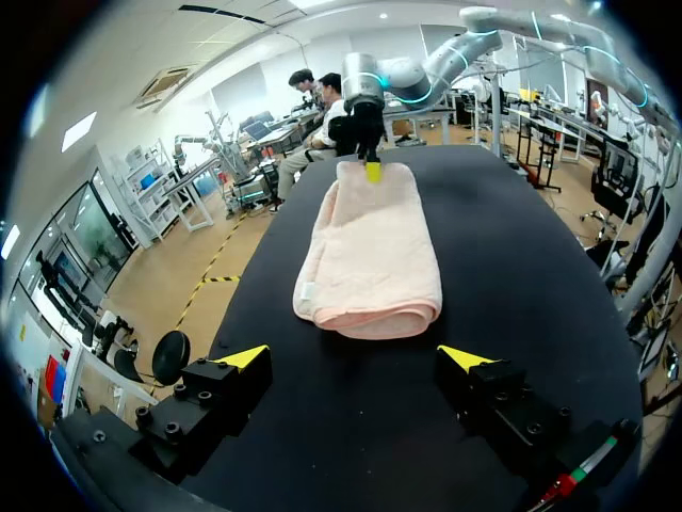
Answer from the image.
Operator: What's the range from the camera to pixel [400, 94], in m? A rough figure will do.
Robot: 0.4m
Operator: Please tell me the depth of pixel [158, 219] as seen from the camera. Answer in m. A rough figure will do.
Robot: 2.6m
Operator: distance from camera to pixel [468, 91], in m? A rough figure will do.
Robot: 2.6m
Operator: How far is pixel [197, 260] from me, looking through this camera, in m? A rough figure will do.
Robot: 1.9m
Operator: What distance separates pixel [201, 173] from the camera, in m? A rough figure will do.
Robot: 2.2m
